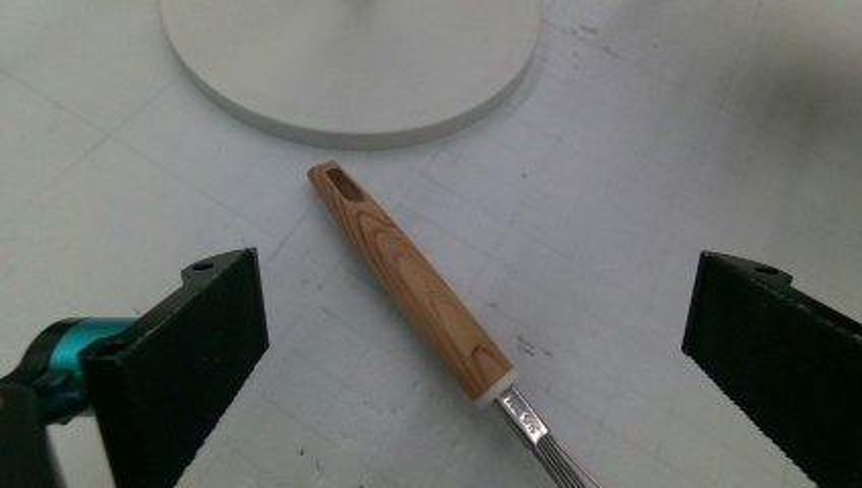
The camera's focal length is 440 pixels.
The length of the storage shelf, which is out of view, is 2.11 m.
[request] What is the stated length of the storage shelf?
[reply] 2.11 m
[request] What's the camera's distance to the whisk handle located at (411,279) (inches)?
[reply] 7 inches
[request] Actual length of the whisk handle located at (411,279), please. Measure in inches.
[reply] 5 inches
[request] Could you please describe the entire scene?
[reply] A utensil with a brown wood-grain handle and a metal wire end lies diagonally on a scuffed white surface. Black gripper fingers are visible on the left and right, with a teal component near the left one. Part of a pale, rounded base can be seen at the top.
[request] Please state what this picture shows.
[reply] The picture shows a utensil with a wood-patterned handle lying on a white surface between two black gripper fingers.
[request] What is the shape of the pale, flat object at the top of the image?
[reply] The visible part of the object has a rounded, disc-like shape.
